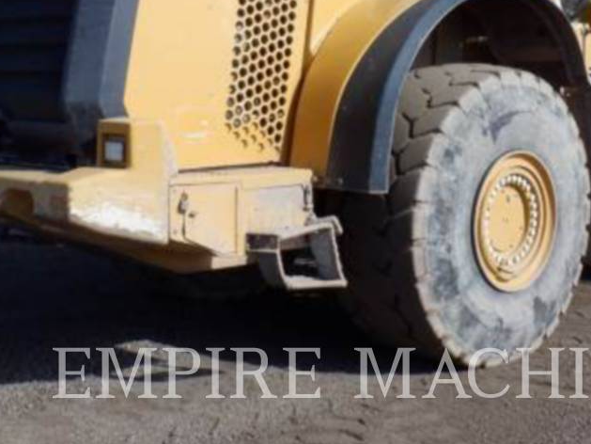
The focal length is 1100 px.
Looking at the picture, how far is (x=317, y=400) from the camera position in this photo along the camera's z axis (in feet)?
15.3

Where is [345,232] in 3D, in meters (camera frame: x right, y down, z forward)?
(0.22, 0.05, 4.79)

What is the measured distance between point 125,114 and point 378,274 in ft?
4.14

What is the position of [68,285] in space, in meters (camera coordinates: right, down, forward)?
(-1.40, 0.38, 7.09)

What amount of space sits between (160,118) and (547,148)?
1880 millimetres

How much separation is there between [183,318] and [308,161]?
1829 millimetres

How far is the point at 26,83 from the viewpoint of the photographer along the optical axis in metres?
4.71

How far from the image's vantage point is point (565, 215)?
5.32 m

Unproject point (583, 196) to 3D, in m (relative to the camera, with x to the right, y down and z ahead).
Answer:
(1.44, -0.12, 5.44)

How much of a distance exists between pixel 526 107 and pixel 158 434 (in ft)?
7.12

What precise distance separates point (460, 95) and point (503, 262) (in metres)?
0.86

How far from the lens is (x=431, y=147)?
15.0ft

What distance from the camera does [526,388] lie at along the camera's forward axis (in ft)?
15.7

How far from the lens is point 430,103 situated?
4717 mm

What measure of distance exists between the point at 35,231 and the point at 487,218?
1971mm

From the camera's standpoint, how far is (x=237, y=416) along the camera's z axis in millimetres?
4504

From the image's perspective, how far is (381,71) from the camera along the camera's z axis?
4.53m

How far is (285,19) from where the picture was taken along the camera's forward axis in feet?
15.5
